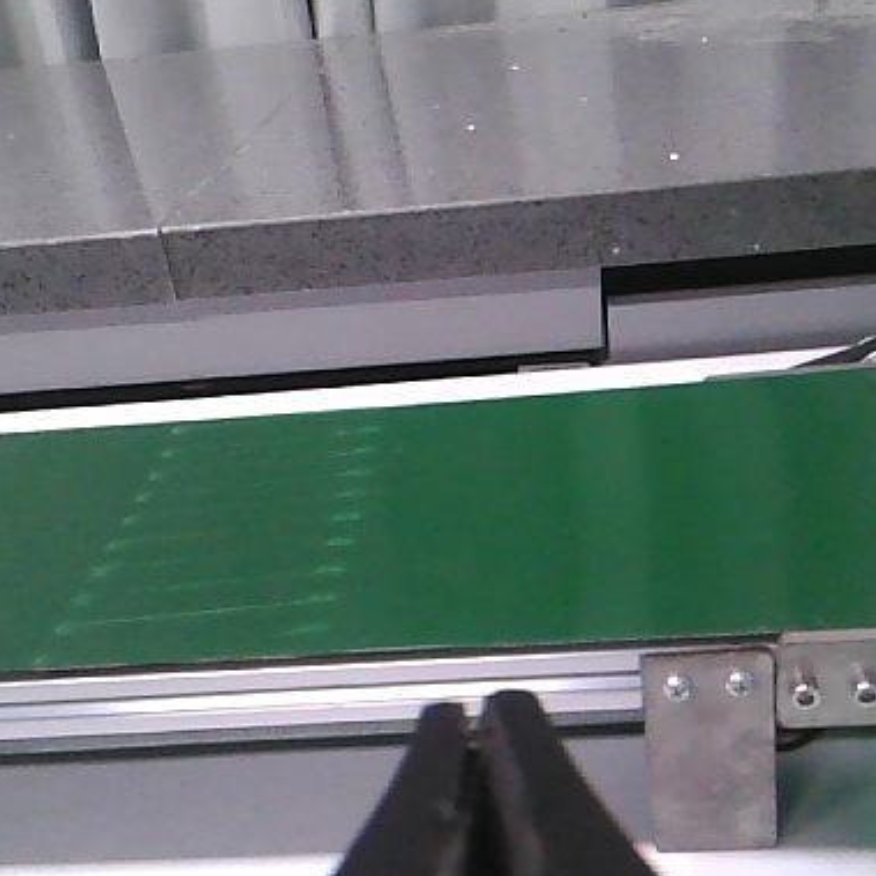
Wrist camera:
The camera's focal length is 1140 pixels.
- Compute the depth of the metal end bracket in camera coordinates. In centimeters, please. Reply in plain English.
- Depth: 30.3 centimeters.
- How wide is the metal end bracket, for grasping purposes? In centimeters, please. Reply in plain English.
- Maybe 3.4 centimeters.
